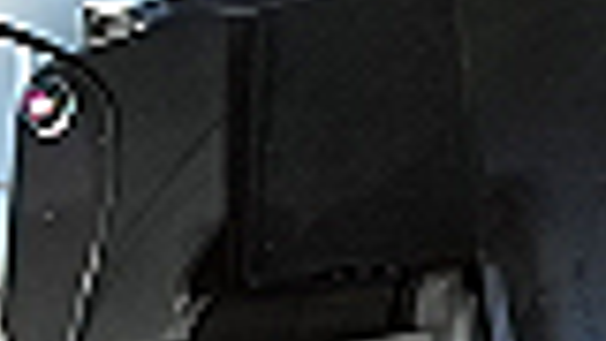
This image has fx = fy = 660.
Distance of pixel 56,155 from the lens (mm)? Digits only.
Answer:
595
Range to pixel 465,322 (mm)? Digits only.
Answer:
337
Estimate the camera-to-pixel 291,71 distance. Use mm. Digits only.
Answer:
553
